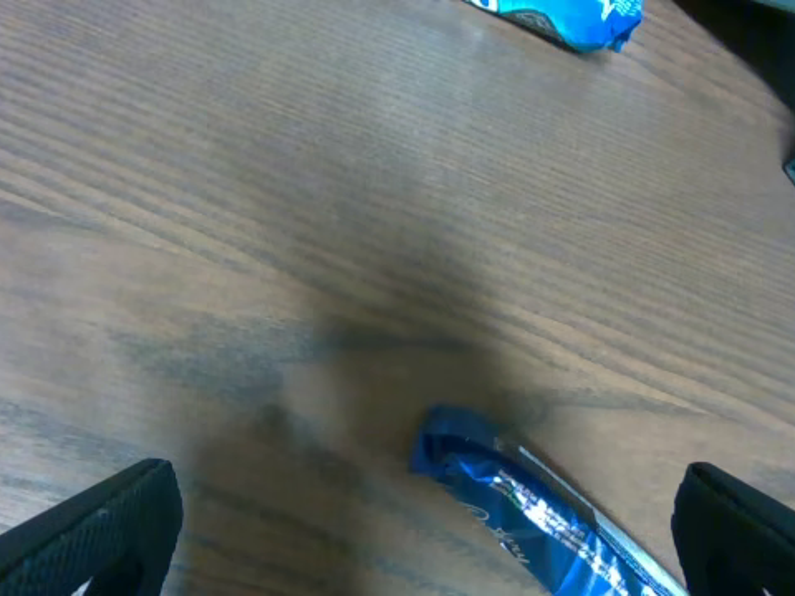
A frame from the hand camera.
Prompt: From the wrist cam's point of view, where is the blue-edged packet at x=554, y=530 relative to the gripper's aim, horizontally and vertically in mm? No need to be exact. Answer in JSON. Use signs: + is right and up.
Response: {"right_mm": 43, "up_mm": -70}

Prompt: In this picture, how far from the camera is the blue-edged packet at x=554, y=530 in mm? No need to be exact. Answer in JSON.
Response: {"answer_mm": 172}

